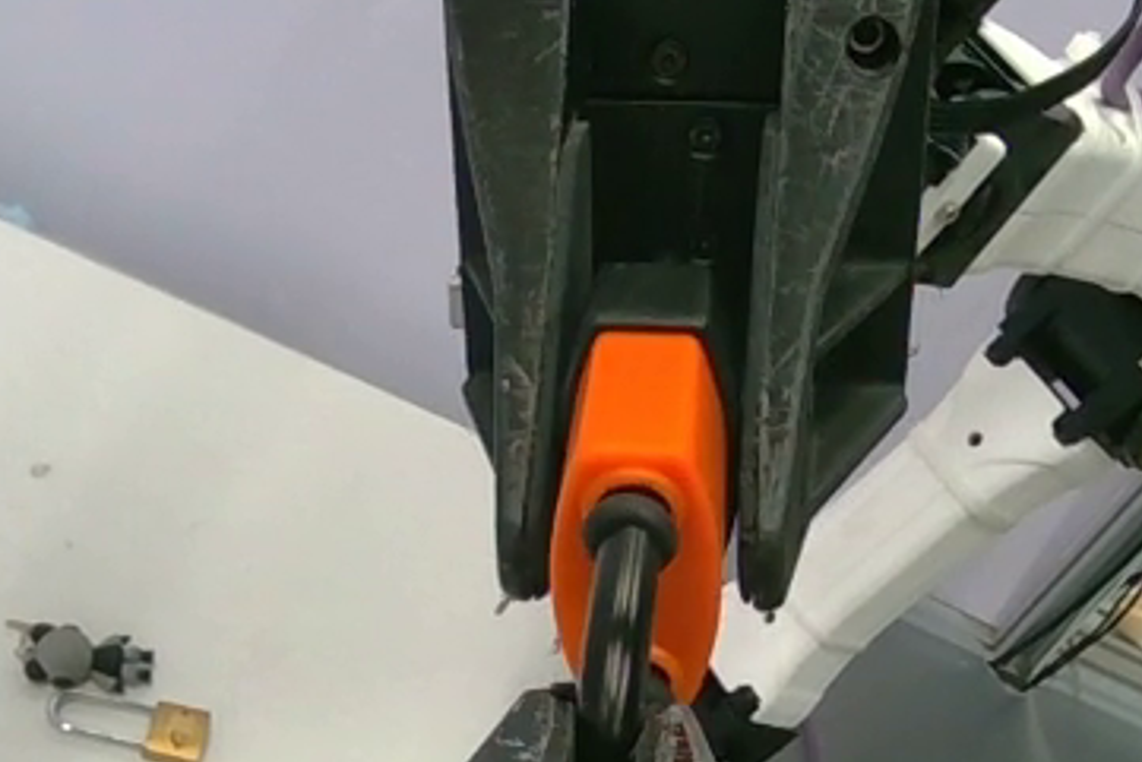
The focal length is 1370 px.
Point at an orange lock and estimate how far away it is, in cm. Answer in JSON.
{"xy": [650, 428], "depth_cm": 15.7}
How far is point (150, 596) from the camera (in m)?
0.714
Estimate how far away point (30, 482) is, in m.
0.731
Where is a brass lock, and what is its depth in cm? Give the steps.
Pixel: (175, 725)
Edge pixels: (47, 709), (205, 741)
Size in the image = sqrt((205 - 47)^2 + (741 - 709)^2) = 161 px
True size ≈ 7.5 cm
Distance = focal length * true size / size in the image = 1370 * 7.5 / 161 = 63.8 cm
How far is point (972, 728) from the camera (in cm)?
91.8
